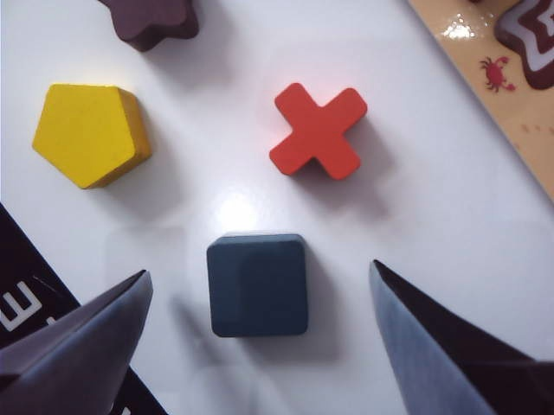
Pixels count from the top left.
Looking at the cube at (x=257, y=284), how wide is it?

3.2 centimetres

